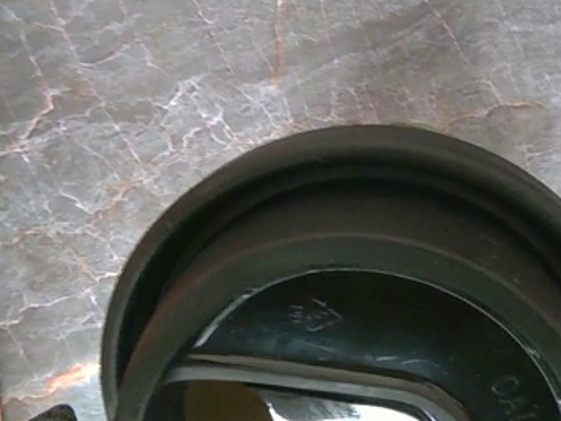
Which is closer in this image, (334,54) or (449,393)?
(449,393)

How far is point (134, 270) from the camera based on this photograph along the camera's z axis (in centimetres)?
10.5

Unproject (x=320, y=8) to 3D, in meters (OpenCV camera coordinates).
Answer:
(0.012, -0.061, 0.188)

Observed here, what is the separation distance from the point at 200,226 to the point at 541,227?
0.05m

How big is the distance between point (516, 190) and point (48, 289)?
0.20 metres

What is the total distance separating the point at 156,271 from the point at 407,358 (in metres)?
0.04

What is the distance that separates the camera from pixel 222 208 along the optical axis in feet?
0.32

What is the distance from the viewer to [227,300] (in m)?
0.09

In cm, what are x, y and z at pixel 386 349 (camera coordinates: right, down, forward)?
(1.5, 1.9, 8.5)

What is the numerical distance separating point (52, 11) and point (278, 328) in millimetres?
161

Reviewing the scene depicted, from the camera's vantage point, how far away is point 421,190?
0.09 meters

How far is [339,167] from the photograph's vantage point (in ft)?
0.30

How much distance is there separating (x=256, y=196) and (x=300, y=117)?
0.11 meters

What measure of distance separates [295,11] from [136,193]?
0.08 m

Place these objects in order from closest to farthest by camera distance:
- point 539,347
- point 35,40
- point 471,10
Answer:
1. point 539,347
2. point 471,10
3. point 35,40

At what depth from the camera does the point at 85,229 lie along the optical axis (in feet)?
0.75

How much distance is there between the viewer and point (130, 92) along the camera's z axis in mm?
210

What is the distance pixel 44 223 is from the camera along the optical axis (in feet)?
0.76

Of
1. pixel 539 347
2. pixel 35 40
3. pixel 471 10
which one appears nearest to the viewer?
pixel 539 347

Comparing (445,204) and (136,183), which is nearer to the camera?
(445,204)

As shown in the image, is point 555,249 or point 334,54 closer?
point 555,249

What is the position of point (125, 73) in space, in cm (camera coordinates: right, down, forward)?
(-4.9, -4.4, 20.8)

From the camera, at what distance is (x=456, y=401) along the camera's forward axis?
0.08 m
